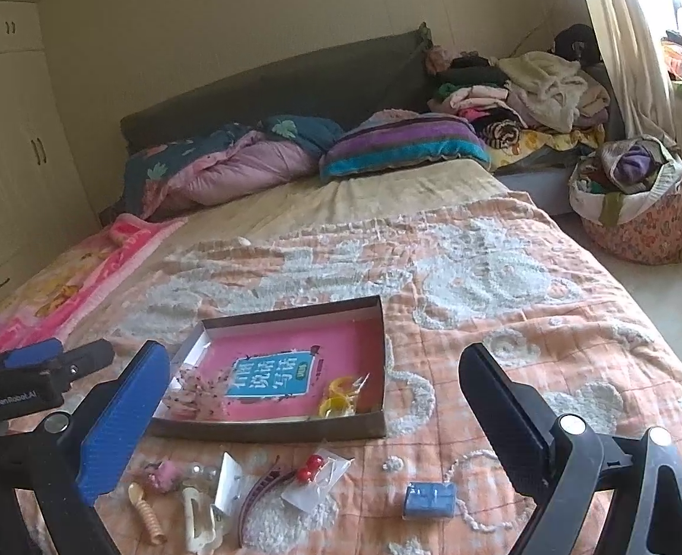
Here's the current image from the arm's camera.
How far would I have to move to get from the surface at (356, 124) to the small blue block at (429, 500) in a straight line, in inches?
approx. 80.5 in
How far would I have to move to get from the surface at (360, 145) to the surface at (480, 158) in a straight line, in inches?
approx. 17.9 in
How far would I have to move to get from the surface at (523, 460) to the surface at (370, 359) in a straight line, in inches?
approx. 15.5 in
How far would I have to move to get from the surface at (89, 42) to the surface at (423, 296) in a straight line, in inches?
approx. 121.5 in
